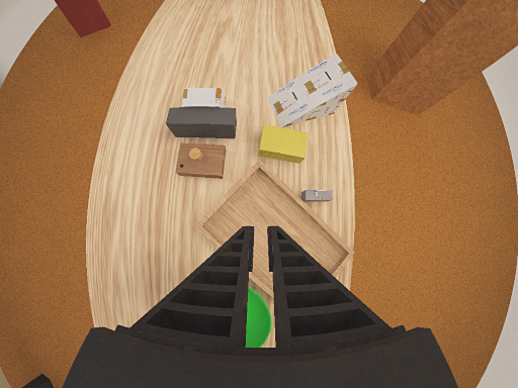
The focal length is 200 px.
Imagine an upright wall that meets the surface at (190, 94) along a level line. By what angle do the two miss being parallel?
67 degrees.
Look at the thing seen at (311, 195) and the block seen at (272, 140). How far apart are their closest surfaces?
5.5 cm.
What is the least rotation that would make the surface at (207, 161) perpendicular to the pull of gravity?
1 degree.
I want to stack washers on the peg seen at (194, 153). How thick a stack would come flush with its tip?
1.5 cm.
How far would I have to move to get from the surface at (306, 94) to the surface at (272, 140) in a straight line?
11.7 cm.
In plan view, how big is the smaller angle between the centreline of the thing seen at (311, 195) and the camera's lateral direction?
0 degrees.
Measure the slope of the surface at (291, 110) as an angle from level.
42 degrees.
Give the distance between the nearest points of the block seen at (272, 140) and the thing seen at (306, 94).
1.7 cm.
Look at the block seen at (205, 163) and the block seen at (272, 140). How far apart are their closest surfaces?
6.0 cm.
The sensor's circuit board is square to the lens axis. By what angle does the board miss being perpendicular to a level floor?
81 degrees.
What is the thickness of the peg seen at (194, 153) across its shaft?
2.0 cm.
